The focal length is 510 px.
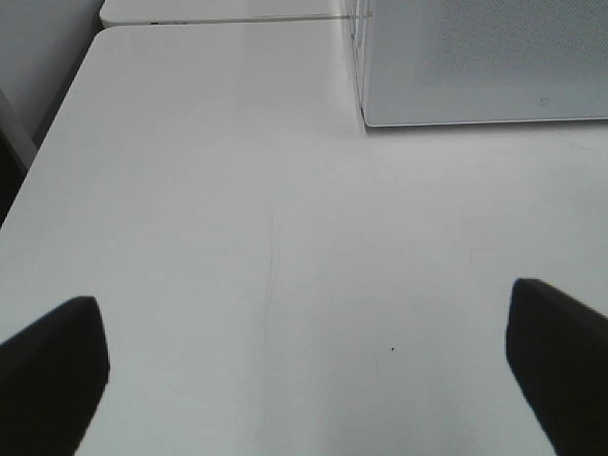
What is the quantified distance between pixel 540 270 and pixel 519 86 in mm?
182

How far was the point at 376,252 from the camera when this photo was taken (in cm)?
44.1

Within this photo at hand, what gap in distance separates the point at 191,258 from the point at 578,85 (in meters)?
0.399

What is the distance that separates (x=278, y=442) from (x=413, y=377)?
0.105 meters

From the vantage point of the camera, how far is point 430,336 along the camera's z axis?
15.45 inches

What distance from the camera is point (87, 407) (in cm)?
11.5

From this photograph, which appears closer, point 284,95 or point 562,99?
point 562,99

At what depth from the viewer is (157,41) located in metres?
0.663

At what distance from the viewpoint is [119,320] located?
0.415 meters

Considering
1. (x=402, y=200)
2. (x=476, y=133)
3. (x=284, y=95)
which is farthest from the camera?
(x=284, y=95)

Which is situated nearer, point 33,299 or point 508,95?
point 33,299

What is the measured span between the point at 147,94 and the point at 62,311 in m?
0.533

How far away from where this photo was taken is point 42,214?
0.488 m

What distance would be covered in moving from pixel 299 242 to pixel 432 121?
19.4 cm

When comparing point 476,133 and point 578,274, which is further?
point 476,133

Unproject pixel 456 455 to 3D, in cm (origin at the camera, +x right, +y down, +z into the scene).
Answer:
(9.9, 14.8, 34.1)

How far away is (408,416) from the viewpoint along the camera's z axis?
14.09 inches

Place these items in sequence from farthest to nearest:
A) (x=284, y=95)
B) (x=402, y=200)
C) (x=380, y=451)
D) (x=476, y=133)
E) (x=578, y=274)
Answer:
(x=284, y=95) > (x=476, y=133) > (x=402, y=200) > (x=578, y=274) > (x=380, y=451)

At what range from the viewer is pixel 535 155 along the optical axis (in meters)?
0.500

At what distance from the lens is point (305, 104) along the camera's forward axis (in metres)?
0.569

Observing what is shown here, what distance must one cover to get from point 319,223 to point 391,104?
0.141 meters

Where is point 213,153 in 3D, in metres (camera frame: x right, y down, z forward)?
(-0.095, -0.077, 0.528)

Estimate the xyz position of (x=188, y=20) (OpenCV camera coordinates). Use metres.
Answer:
(-0.158, -0.286, 0.690)
